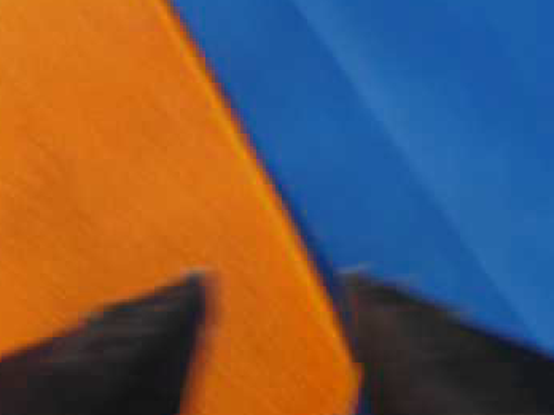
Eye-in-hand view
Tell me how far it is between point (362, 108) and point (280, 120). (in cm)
Somewhere around 2.5cm.
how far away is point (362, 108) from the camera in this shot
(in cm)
About 31.4cm from the camera.
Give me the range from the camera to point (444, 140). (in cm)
Its depth is about 30.7cm.
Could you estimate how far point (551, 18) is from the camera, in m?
Depth: 0.323m.
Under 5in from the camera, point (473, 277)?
no
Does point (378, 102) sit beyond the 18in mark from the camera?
no
